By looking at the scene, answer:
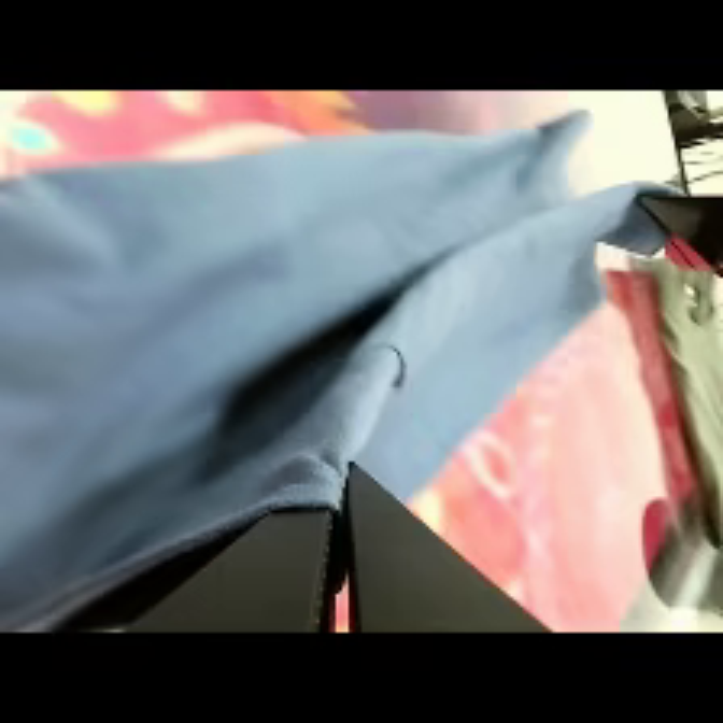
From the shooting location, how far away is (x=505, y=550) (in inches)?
21.58

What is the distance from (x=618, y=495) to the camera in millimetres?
734

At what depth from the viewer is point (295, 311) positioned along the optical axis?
354 millimetres

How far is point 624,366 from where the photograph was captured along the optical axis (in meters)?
0.790

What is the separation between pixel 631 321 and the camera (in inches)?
32.36

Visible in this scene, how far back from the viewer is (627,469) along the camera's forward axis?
2.504 ft

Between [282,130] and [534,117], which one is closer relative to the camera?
[282,130]

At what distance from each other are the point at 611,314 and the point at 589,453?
166mm

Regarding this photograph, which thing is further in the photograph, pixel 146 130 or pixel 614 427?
pixel 614 427

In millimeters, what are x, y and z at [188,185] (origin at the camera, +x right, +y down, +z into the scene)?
(-60, -77, 316)

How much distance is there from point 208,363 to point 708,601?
2.712 feet

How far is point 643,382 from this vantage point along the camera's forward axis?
832 mm

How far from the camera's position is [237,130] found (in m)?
0.379

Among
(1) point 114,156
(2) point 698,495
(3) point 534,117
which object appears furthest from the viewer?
(2) point 698,495

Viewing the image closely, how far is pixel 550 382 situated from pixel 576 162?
0.248 meters

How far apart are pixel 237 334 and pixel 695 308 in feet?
2.530

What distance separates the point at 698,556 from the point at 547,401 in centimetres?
42.9

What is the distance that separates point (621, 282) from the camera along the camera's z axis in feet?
2.668

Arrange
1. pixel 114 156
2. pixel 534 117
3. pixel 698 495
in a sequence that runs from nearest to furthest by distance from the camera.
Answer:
pixel 114 156, pixel 534 117, pixel 698 495

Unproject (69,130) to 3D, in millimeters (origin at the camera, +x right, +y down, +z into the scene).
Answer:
(-105, -96, 305)

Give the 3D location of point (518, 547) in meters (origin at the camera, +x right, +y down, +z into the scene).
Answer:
(0.131, 0.126, 0.563)

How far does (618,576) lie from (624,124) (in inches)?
20.64

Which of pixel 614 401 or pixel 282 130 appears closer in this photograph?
pixel 282 130
